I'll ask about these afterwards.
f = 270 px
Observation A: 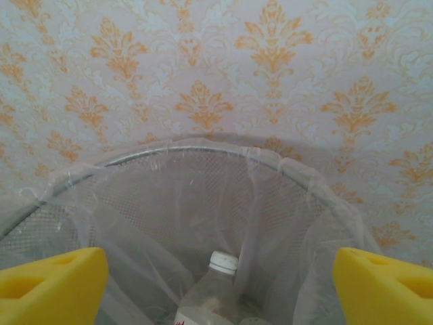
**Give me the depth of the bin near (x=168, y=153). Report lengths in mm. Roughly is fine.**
247 mm

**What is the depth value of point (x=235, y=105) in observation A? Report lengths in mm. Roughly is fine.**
256 mm

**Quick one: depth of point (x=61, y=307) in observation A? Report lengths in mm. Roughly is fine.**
68 mm

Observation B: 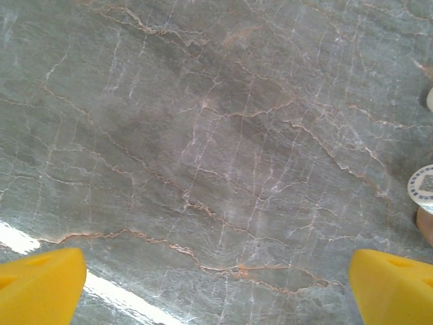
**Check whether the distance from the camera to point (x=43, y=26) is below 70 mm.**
No

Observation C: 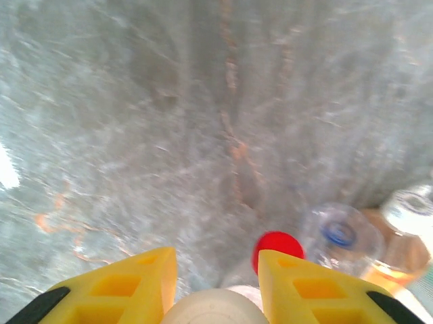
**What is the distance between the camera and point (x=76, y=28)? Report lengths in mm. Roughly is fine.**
83 mm

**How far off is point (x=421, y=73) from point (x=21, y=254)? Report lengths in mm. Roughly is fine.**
243 mm

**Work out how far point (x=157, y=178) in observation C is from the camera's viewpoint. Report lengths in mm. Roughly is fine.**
134 mm

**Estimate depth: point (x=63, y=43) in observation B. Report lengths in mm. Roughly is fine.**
131 mm

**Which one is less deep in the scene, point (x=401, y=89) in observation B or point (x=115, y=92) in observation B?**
Point (x=115, y=92) in observation B

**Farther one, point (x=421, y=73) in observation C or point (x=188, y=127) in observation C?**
Point (x=421, y=73) in observation C

